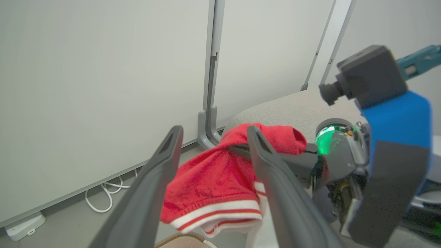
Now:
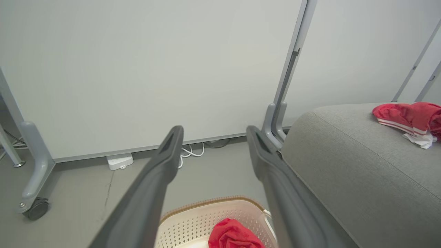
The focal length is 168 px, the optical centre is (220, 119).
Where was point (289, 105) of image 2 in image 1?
[219, 107]
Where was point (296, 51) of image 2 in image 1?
[214, 56]
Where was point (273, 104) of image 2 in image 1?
[202, 110]
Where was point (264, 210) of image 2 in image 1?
[203, 241]
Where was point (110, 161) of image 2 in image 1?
[10, 231]
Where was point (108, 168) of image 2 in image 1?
[10, 240]
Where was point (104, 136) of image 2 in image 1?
out of view
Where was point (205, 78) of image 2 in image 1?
[114, 101]
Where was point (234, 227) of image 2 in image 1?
out of view
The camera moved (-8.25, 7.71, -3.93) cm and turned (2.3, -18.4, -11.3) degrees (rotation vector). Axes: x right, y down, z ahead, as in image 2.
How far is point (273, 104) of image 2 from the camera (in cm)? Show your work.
Same point in image 1: (202, 110)
Lens distortion: small
Corrected for the turn = (202, 110) rotated by (-2.3, 18.4, 11.3) degrees = (258, 119)
Parallax in x = 258 − 273 = -15 px
Pixels from centre = 258 − 220 = 38 px
Depth = (focal length × move right − pixels from centre × move ahead) / parallax = (168 × (-8.25) − 38 × (-3.93)) / (-15) = (-1386 − (-149.34)) / (-15) = -1236.66 / (-15) = 82.4 cm
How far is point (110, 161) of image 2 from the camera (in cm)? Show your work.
Same point in image 1: (10, 231)
Lens distortion: too large to triangulate
Depth ≈ 68.0 cm
